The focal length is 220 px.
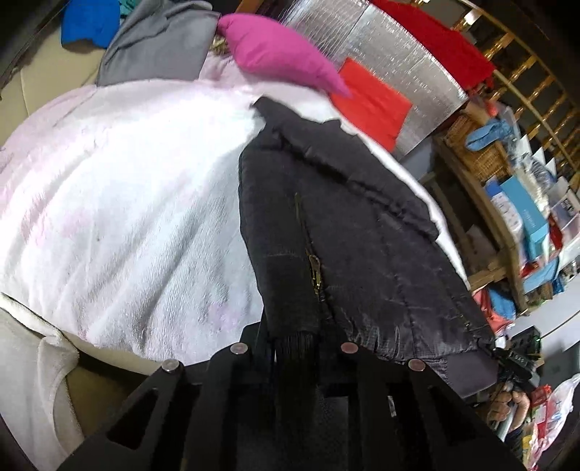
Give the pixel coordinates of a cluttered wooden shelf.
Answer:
[489, 217]

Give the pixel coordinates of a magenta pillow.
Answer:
(279, 54)

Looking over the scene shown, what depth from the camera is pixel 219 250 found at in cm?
20.9

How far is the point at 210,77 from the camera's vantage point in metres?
0.435

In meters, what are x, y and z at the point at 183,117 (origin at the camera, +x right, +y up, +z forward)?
(-0.168, 0.207, 0.277)

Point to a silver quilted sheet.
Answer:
(392, 54)

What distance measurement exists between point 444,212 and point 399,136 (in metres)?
0.491

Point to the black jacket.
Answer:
(363, 254)

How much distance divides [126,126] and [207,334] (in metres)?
0.298

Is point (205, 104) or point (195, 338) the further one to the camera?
point (205, 104)

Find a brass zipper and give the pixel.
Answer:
(314,268)

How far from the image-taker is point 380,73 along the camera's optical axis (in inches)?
29.64

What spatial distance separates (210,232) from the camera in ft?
0.698

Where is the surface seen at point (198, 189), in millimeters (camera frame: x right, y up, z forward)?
(-102, 66, 227)

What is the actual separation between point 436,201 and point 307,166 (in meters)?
1.165

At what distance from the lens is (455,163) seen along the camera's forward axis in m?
0.794

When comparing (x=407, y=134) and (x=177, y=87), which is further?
(x=407, y=134)

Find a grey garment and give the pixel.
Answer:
(156,47)

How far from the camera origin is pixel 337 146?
36.5 cm

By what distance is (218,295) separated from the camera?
7.45 inches

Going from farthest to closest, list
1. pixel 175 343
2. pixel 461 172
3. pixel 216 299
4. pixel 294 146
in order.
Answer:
pixel 461 172 → pixel 294 146 → pixel 216 299 → pixel 175 343

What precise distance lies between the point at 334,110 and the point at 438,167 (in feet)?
2.892

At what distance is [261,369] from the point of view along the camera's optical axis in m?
0.073
